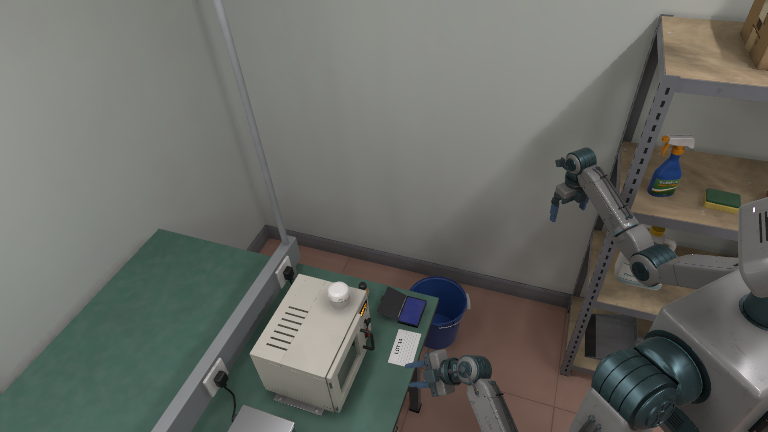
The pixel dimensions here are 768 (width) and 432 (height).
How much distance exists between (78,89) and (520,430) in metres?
2.136

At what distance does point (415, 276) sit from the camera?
278.6cm

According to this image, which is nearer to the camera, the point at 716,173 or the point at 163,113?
the point at 716,173

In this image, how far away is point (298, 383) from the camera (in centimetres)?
140.4

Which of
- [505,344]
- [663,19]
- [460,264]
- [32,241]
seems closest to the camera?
[663,19]

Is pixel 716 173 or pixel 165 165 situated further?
pixel 165 165

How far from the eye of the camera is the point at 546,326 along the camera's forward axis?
250.2 cm

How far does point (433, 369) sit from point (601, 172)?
74.6 cm

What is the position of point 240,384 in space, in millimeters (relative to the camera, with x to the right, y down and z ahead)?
(-442, 519, 1549)

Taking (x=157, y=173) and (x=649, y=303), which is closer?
(x=649, y=303)

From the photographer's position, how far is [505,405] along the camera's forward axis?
119.0 centimetres

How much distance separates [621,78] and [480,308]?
4.371 ft

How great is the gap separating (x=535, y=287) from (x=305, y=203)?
4.239ft

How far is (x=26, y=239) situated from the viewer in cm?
161.6

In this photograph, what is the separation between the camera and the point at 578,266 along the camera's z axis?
237.2cm

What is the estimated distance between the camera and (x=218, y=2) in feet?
3.871

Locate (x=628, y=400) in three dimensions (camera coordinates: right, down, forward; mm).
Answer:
(394, 297, 810)

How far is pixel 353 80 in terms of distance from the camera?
2111 millimetres

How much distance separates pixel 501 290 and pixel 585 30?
4.642 feet

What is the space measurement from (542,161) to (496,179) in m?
0.220

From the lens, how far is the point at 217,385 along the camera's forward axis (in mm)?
1442

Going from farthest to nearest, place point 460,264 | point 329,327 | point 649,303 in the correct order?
point 460,264 → point 649,303 → point 329,327

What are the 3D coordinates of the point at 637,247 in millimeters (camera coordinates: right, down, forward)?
(695, 86, 1380)
